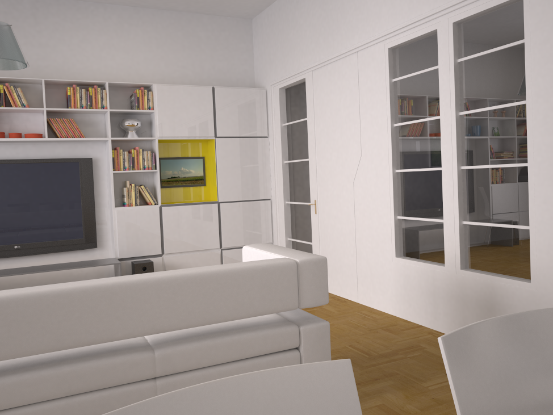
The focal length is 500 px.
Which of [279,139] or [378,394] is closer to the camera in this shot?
[378,394]

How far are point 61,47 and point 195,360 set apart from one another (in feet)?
16.0

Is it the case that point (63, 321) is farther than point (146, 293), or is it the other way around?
point (146, 293)

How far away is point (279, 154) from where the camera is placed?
6421mm

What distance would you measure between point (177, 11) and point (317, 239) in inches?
137

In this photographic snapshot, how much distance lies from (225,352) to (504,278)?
80.9 inches

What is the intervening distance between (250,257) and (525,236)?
71.4 inches

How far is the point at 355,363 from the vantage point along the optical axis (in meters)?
3.44

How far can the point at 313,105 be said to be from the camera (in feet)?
18.3

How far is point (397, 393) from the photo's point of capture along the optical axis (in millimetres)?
2945

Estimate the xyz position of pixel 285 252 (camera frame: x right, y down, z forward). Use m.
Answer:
(0.05, 0.26, 2.89)

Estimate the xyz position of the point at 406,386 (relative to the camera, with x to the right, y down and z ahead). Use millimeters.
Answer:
(780, 1072, 3030)

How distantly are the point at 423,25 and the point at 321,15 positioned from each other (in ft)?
5.42

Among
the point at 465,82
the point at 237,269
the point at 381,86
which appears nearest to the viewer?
the point at 237,269

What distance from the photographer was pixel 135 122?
599 centimetres

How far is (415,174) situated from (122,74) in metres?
3.93

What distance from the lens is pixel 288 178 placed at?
6.42 m

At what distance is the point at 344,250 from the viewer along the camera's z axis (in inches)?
205

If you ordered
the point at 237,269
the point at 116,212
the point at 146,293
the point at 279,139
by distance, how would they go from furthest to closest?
the point at 279,139, the point at 116,212, the point at 237,269, the point at 146,293

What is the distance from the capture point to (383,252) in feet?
15.2

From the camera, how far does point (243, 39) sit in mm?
6907

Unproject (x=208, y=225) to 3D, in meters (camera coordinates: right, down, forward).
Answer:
(-0.86, 0.23, 6.38)

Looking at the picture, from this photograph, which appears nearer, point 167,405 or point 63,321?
point 167,405
